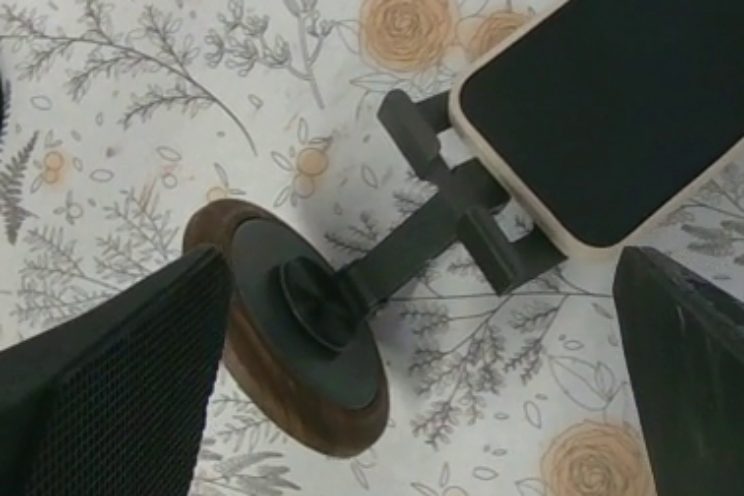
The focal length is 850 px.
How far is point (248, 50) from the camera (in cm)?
34.7
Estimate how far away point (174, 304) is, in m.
0.119
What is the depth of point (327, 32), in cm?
34.0
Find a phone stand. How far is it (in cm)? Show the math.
Pixel: (300, 355)
Endpoints: (228, 369), (490, 178)
Size in the image = sqrt((490 - 228)^2 + (369 - 178)^2) = 324 px
Real size: about 9.5 cm
Distance from the camera = focal length * real size / size in the image = 850 * 9.5 / 324 = 24.9 cm
